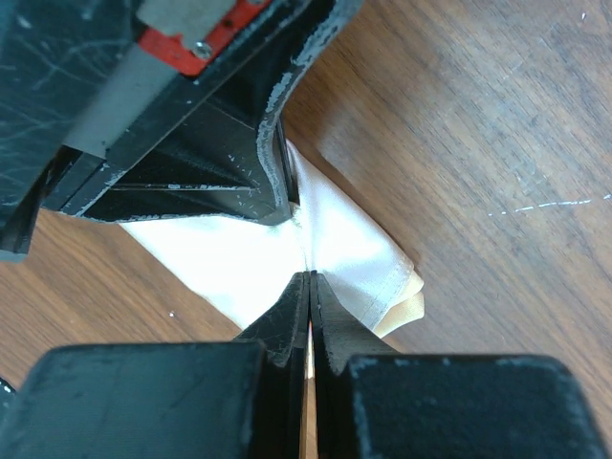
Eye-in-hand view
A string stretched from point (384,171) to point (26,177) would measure five inches.
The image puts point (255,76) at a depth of three inches.
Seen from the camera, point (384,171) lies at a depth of six inches.
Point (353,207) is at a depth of six inches.
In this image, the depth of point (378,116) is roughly six inches.
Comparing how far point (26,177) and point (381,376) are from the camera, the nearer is point (381,376).
